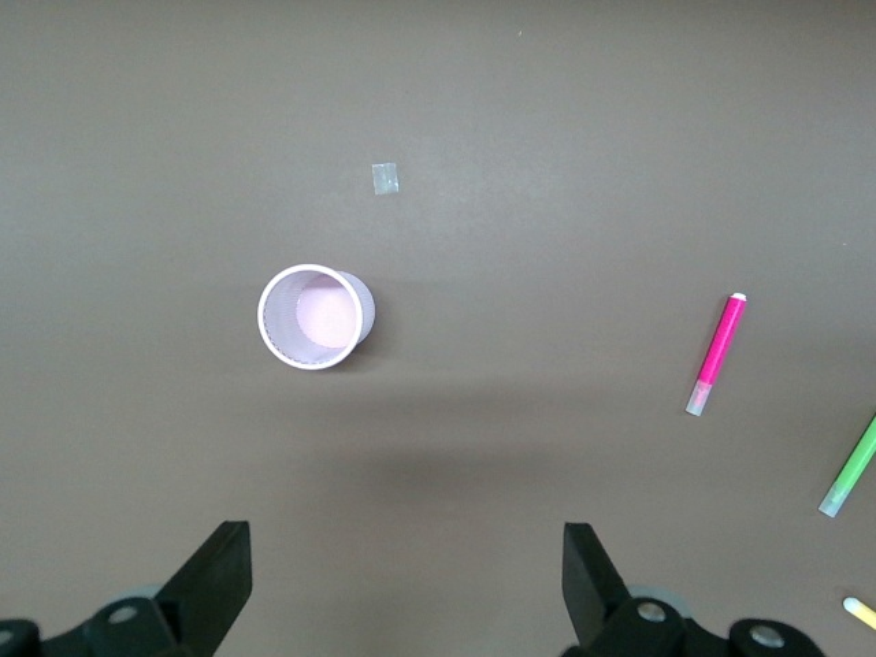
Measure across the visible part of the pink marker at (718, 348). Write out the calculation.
Actual span ≈ 12.9 cm
Opposite edges: (693, 413), (740, 293)
Span in the image = √((740 − 693)² + (413 − 293)²) = 129 px
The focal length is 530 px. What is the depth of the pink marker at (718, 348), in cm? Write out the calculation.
Distance from the camera = focal length × actual span / span in the image = 530 × 12.9 / 129 = 53.0 cm
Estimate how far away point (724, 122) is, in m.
0.511
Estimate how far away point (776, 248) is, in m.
0.527
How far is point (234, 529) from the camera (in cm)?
14.3
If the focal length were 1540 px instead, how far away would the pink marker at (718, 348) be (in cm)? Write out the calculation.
Distance from the camera = focal length × actual span / span in the image = 1540 × 12.9 / 129 = 154.0 cm
